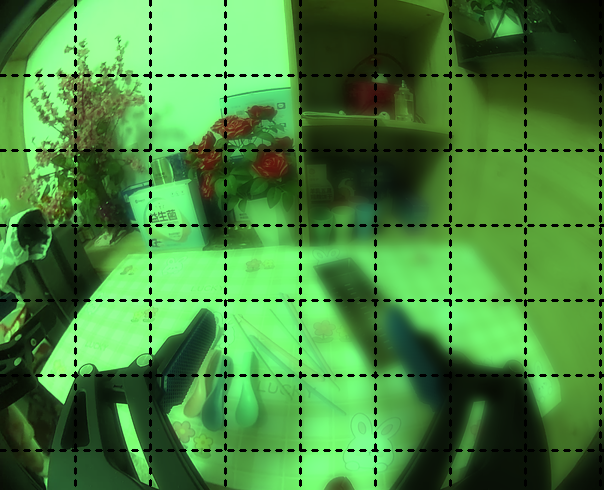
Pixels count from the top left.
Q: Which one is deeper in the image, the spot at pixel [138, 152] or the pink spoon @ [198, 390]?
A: My answer is the spot at pixel [138, 152].
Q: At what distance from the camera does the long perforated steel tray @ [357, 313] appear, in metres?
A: Somewhere near 0.451 metres.
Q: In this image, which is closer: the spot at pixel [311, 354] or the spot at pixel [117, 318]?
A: The nearer one is the spot at pixel [311, 354].
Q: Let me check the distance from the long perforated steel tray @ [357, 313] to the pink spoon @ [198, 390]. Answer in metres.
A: Looks like 0.333 metres.
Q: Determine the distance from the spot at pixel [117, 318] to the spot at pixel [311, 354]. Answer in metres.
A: That's roughly 0.498 metres.
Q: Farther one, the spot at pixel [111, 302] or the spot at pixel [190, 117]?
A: The spot at pixel [190, 117] sits farther back.
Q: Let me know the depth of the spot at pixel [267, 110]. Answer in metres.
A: The spot at pixel [267, 110] sits about 0.510 metres away.
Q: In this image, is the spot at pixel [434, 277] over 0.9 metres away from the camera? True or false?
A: False
